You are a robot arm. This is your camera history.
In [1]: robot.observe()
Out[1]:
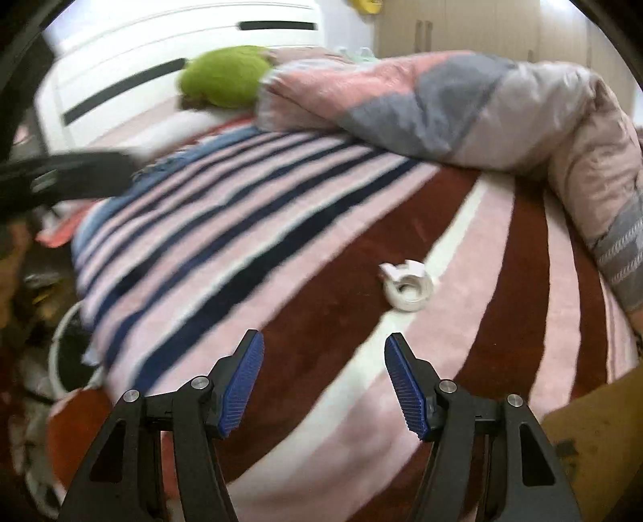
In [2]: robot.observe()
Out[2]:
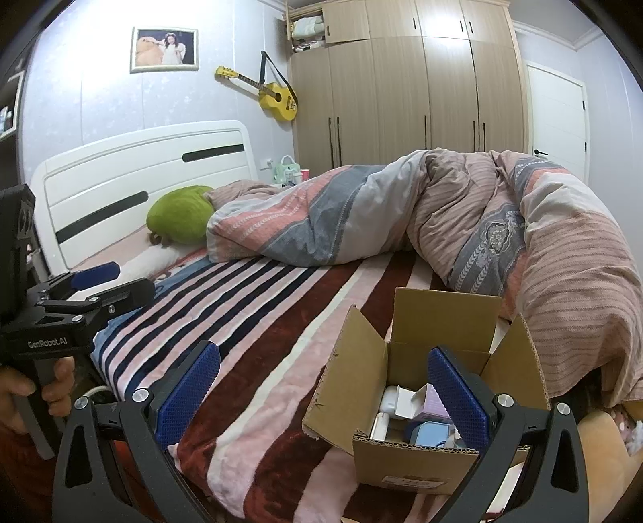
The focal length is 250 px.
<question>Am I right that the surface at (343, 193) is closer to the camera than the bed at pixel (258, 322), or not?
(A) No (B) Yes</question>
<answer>A</answer>
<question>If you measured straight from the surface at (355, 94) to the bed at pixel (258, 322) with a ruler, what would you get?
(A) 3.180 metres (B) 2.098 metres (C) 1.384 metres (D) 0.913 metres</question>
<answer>B</answer>
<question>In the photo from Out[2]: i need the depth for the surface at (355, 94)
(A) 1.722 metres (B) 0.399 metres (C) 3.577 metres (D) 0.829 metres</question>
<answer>A</answer>
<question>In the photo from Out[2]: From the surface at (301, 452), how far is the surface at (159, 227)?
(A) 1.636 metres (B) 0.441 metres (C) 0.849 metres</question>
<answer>C</answer>
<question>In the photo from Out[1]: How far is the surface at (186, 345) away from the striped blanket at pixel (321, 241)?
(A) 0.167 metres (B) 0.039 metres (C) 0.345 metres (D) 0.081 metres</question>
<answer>A</answer>
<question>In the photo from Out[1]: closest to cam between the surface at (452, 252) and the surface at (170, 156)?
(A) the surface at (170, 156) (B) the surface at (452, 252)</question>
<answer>B</answer>
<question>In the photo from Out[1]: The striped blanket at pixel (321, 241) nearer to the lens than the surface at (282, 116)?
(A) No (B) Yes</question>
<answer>B</answer>
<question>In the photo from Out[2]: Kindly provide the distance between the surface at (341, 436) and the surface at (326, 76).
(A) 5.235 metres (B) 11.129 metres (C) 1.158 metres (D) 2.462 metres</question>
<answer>D</answer>
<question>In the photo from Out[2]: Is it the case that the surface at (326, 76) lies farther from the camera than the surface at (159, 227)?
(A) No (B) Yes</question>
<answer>B</answer>
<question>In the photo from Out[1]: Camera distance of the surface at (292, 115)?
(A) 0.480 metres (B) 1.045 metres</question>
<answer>A</answer>
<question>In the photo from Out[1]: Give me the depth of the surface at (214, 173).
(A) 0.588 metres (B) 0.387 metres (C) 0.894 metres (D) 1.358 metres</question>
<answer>B</answer>
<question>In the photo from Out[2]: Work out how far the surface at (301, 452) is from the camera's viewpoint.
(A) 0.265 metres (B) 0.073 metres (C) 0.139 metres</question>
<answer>A</answer>
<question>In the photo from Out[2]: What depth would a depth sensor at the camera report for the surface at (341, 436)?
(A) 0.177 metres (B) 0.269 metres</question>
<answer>A</answer>
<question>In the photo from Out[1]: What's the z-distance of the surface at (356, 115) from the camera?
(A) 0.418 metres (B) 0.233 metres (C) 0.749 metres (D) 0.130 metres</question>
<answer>A</answer>
